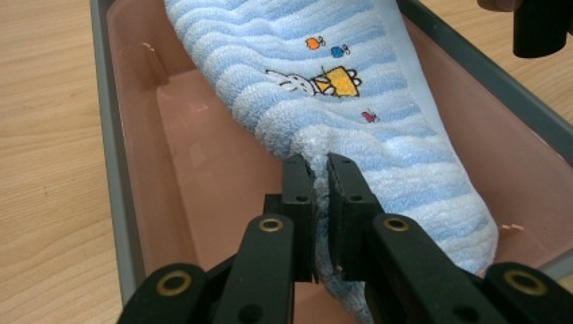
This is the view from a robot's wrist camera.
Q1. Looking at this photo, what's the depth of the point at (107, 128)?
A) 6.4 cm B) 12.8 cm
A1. B) 12.8 cm

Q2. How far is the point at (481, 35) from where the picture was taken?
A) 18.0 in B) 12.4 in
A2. B) 12.4 in

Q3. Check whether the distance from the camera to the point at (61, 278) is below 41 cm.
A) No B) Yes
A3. B) Yes

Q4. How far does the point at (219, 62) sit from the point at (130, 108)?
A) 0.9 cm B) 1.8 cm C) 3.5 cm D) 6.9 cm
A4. D) 6.9 cm

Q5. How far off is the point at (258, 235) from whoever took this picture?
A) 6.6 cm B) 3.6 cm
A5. A) 6.6 cm

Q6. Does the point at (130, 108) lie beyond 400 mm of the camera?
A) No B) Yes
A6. A) No

